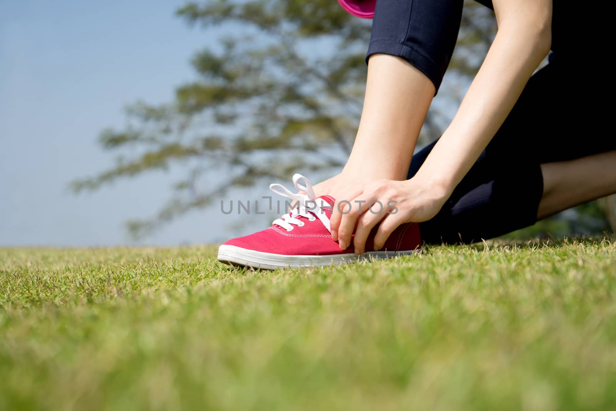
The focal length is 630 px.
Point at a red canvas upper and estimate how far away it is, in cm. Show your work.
Location: (320, 238)
Edges: (224, 243), (420, 238)
Size in pixels = √((420 − 224)² + (243 − 238)²) = 196 px
Actual size ≈ 24.8 cm
Distance = focal length × actual size ÷ size in pixels = 630 × 24.8 ÷ 196 = 79.7 cm
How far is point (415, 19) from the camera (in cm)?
81.7
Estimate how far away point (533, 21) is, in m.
0.754
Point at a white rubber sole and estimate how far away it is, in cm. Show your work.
Location: (295, 260)
Edges: (218, 258), (419, 252)
Size in pixels = √((419 − 218)² + (258 − 252)²) = 201 px
Actual size ≈ 25.0 cm
Distance = focal length × actual size ÷ size in pixels = 630 × 25.0 ÷ 201 = 78.4 cm
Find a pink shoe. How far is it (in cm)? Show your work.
Location: (308, 237)
Edges: (220, 246), (419, 235)
Size in pixels = √((419 − 220)² + (246 − 235)²) = 199 px
Actual size ≈ 25.3 cm
Distance = focal length × actual size ÷ size in pixels = 630 × 25.3 ÷ 199 = 80.1 cm
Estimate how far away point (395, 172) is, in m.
0.815
